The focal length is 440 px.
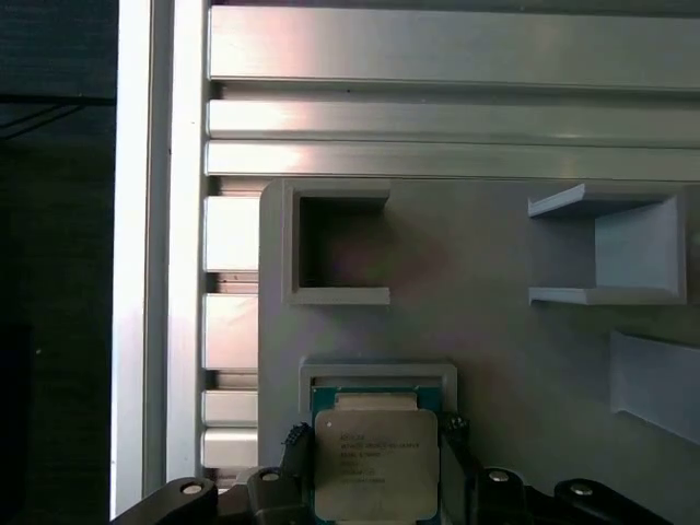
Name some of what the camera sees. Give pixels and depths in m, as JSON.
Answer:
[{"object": "cpu", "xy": [375, 459], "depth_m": 0.148}]

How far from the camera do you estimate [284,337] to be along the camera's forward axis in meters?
0.17

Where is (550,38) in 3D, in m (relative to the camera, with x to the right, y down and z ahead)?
(0.085, -0.097, 0.181)

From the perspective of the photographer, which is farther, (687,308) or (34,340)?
(34,340)

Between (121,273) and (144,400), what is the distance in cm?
5.3

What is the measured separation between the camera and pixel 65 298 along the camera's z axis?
1.00 meters

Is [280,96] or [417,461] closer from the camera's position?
[417,461]

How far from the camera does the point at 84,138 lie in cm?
101.2

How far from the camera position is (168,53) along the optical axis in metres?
0.18

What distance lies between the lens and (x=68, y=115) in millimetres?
1013

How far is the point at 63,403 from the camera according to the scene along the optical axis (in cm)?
99.2

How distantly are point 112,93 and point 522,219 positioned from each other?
1126mm

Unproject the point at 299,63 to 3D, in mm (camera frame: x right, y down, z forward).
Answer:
(-21, -85, 179)

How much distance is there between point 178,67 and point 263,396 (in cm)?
13.8

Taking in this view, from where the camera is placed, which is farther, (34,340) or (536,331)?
(34,340)

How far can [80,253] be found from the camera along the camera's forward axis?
39.54 inches

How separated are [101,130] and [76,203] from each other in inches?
7.19

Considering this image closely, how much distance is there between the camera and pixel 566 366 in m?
0.17
